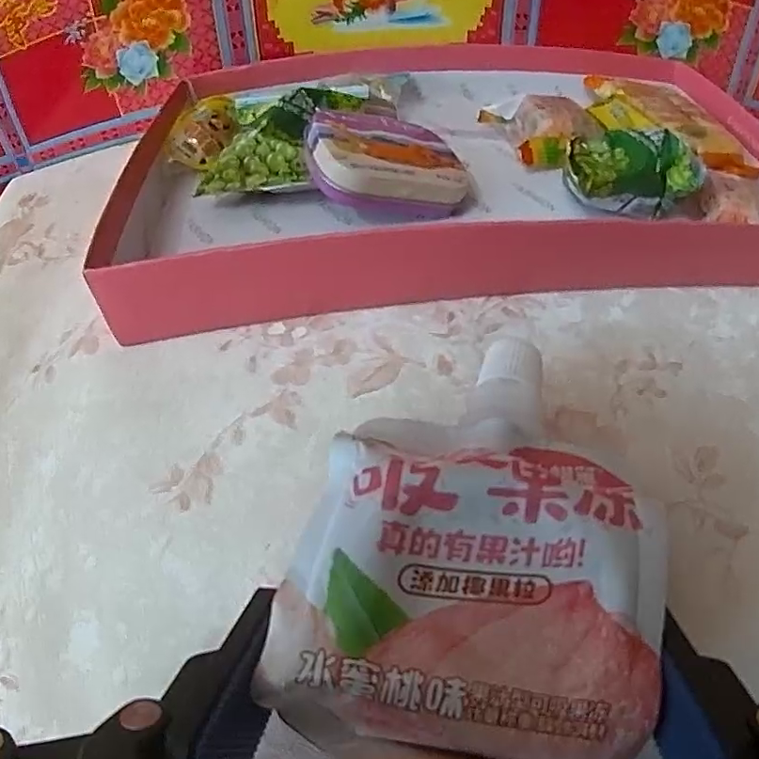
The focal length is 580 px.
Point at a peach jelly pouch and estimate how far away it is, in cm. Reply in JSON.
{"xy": [480, 597], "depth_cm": 9.4}
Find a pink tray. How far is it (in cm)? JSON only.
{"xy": [467, 267], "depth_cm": 16.9}
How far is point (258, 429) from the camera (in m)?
0.151
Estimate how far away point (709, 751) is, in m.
0.069
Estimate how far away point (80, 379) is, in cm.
15.9
